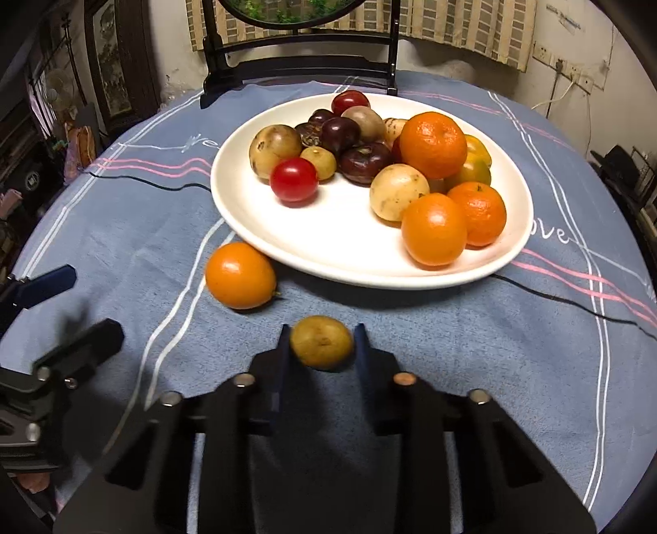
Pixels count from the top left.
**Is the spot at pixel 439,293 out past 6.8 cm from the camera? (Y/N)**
Y

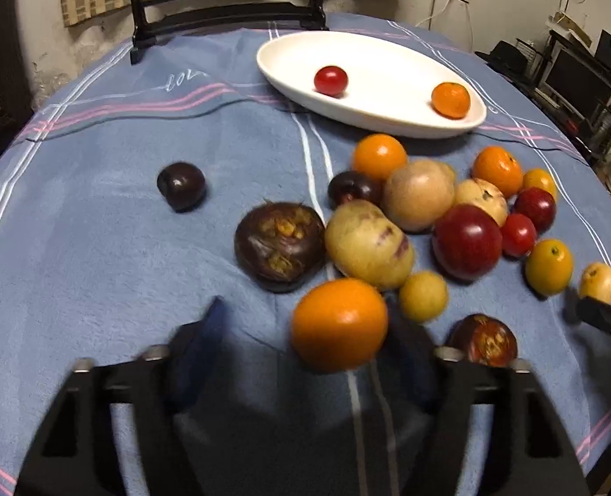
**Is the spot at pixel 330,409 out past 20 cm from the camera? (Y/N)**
N

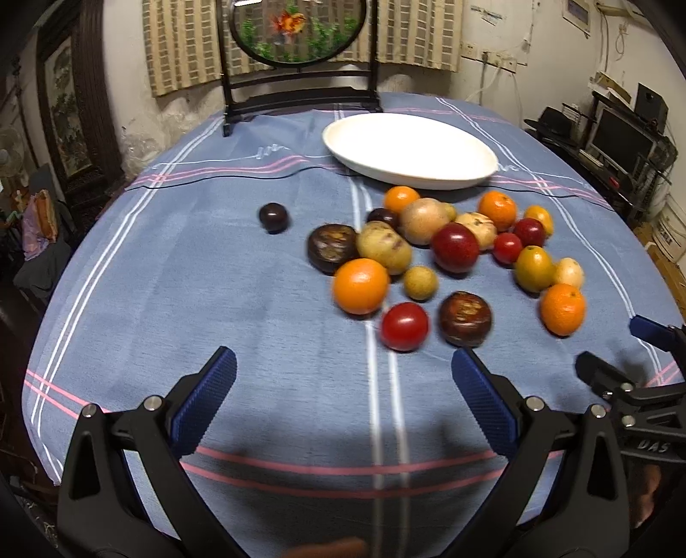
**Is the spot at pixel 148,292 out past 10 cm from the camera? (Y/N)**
Y

